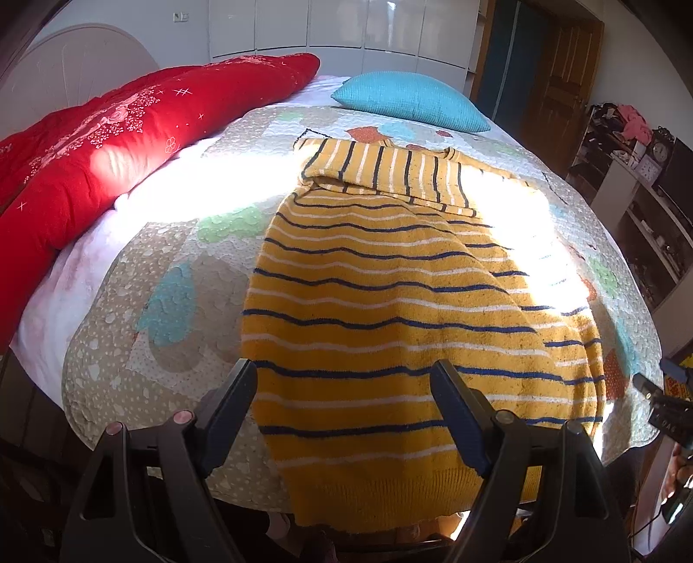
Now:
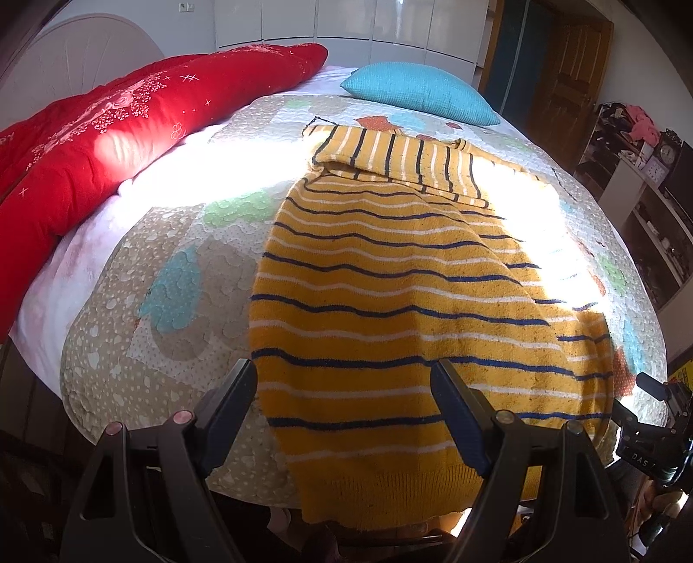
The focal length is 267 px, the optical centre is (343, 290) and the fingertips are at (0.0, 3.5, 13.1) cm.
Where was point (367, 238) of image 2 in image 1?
[354, 251]
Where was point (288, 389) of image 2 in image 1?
[278, 399]
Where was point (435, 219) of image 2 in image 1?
[422, 231]
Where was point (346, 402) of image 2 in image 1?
[334, 411]
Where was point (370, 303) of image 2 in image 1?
[357, 316]
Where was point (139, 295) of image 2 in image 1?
[137, 310]
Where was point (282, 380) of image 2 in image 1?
[272, 390]
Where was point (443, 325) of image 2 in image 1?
[428, 335]
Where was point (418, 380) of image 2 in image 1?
[402, 389]
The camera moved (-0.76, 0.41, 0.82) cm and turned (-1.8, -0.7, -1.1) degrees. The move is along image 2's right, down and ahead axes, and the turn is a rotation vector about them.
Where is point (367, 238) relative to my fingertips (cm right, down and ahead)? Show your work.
Same point in image 1: (354, 251)
Lens distortion: small
Corrected for the turn = (354, 251) rotated by (1.8, 0.7, 1.1) degrees = (358, 243)
Disparity in x = 358 - 367 = -9 px, too small to triangulate
Depth by eye ≈ 24.4 cm
Right of the camera = (x - centre x) · depth / focal length = (367 - 343) · 24.4 / 267 = 2.2 cm
Down from the camera = (y - centre y) · depth / focal length = (238 - 290) · 24.4 / 267 = -4.8 cm
Offset = (right, down, depth) - fingertips = (2.2, -4.8, 24.4) - (0.0, 3.5, 13.1) = (2.2, -8.3, 11.3) cm
Between the fingers? no
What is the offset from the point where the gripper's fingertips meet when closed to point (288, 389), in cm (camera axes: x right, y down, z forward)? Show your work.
Same point in image 1: (278, 399)
Lens distortion: small
Corrected for the turn = (278, 399) rotated by (1.8, 0.7, 1.1) degrees = (280, 388)
Disparity in x = 280 - 288 = -8 px, too small to triangulate
Depth by eye ≈ 14.8 cm
Right of the camera ≈ -3.3 cm
Down from the camera ≈ 5.9 cm
Offset = (right, down, depth) - fingertips = (-3.3, 5.9, 14.8) - (0.0, 3.5, 13.1) = (-3.3, 2.4, 1.7) cm
Between the fingers? no
